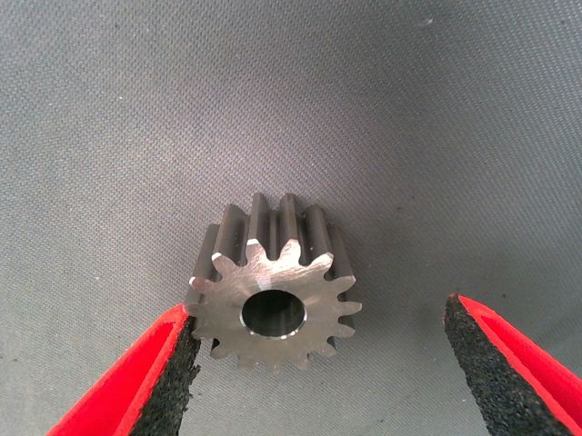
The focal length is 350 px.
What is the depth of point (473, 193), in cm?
9.9
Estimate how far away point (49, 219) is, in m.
0.10
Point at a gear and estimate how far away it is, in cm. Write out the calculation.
Pixel: (271, 279)
Edges: (196, 260), (360, 307)
Span in the image = sqrt((360 - 196)^2 + (307 - 260)^2) = 171 px
Physical span: about 3.8 cm
Depth = focal length * physical span / span in the image = 350 * 3.8 / 171 = 7.8 cm
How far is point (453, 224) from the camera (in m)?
0.10
